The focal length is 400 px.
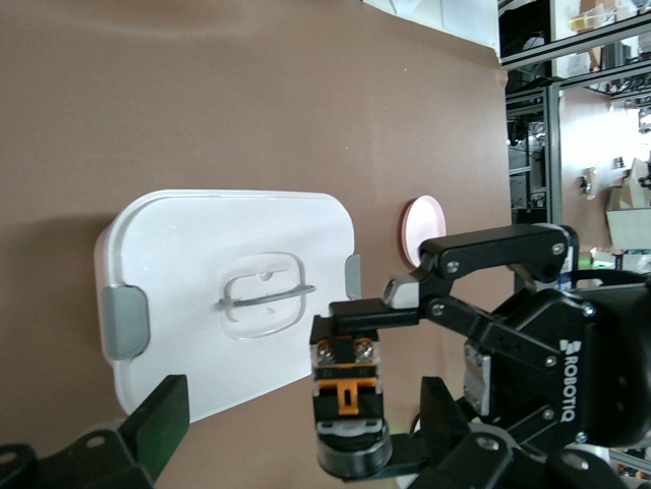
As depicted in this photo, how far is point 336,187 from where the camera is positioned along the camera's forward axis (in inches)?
29.78

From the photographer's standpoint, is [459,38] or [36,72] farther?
[459,38]

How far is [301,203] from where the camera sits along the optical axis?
0.49 meters

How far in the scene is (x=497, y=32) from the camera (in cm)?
126.0

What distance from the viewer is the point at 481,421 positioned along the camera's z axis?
20.2 centimetres

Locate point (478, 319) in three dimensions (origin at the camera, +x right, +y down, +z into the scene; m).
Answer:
(0.071, 0.033, 0.185)

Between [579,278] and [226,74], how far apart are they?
1.779 feet

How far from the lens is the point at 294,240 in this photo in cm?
49.0

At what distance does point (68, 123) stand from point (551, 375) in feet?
1.70

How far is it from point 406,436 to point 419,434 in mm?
12

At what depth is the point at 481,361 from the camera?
19.3 centimetres

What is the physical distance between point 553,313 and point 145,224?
330mm

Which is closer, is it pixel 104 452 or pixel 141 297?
pixel 104 452

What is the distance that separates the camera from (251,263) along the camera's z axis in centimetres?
44.7

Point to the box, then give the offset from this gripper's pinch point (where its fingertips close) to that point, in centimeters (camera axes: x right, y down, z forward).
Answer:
(204, 301), offset (-11.7, -0.9, 24.1)

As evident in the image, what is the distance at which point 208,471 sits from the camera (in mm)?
582

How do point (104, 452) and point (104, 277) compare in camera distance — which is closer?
point (104, 452)

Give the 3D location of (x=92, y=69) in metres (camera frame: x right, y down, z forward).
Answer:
(-0.277, -0.210, 0.458)
